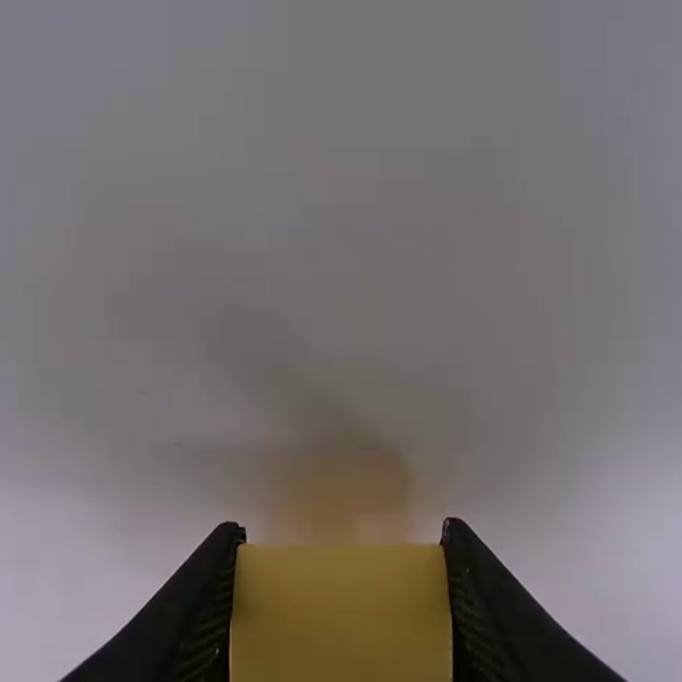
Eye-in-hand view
> How far are you from the yellow block at (343, 614)? Measure from the fingertips. [millimetres] Answer in a sentence.
Distance from the claw tips to the yellow block at (343, 614) is estimated at 14 millimeters.
